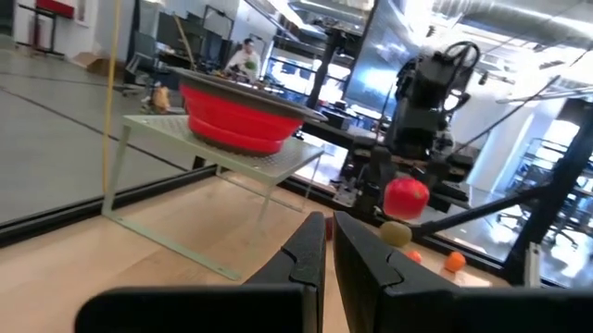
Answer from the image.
1. Which thirds line would the rack located at [199, 153] have to cross the centre of the frame to reach: right or left?
(A) left
(B) right
(B) right
2. Annotating this image, I draw a line starting at the fruit located at [405, 196] and ending at the gripper. Does it head right or left?
(A) right
(B) left
(B) left
